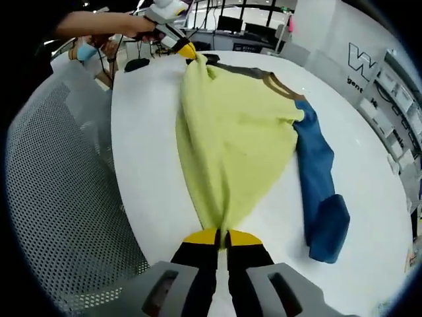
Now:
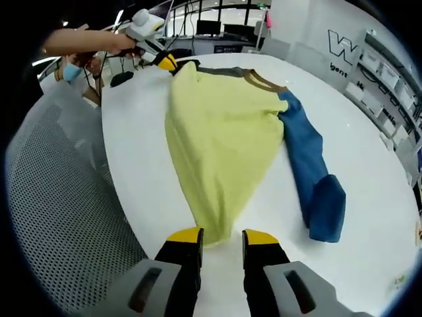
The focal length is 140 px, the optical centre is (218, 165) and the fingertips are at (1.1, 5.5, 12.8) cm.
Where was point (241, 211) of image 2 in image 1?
[245, 217]
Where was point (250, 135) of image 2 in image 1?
[264, 142]
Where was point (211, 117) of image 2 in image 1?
[225, 117]
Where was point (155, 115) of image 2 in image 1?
[167, 107]
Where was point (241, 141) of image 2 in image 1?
[254, 147]
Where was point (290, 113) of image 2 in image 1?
[305, 123]
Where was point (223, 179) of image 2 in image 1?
[231, 184]
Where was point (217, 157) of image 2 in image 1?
[227, 161]
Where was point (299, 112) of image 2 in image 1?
[314, 124]
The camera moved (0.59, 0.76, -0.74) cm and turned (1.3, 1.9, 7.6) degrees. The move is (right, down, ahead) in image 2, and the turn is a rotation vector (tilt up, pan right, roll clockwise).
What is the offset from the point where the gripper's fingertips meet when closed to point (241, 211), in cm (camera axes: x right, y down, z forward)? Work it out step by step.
In image 1: (245, 217)
Lens distortion: small
Without the rotation = (245, 217) rotated by (-1.3, -1.9, -7.6) degrees = (247, 217)
Disparity in x = 247 - 241 = 6 px, too small to triangulate
Depth by eye ~ 14.0 cm
Right of the camera ~ 2.4 cm
Down from the camera ~ 4.9 cm
From the fingertips = (right, down, depth) - fingertips = (2.4, 4.9, 14.0) - (1.1, 5.5, 12.8) = (1.3, -0.6, 1.2) cm
Would the fingertips close on that exact spot? maybe
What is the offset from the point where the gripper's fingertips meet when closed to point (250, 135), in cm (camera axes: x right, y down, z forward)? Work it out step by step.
In image 1: (264, 142)
Lens distortion: small
Without the rotation = (264, 142) rotated by (-1.3, -1.9, -7.6) degrees = (256, 140)
Disparity in x = 256 - 250 = 6 px, too small to triangulate
Depth by eye ~ 19.4 cm
Right of the camera ~ 4.6 cm
Down from the camera ~ -4.2 cm
From the fingertips = (right, down, depth) - fingertips = (4.6, -4.2, 19.4) - (1.1, 5.5, 12.8) = (3.5, -9.7, 6.6) cm
Would the fingertips close on that exact spot? no
